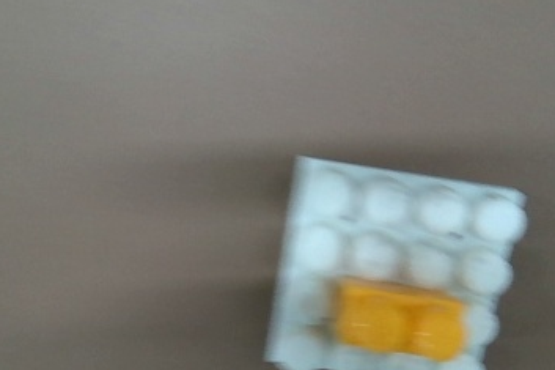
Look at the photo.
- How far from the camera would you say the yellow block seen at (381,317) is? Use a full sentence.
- The yellow block seen at (381,317) sits 31.5 cm from the camera.
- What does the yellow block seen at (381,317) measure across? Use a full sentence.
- The true width of the yellow block seen at (381,317) is 3.4 cm.
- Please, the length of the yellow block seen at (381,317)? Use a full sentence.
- Measured end to end, the yellow block seen at (381,317) is approximately 6.6 cm.
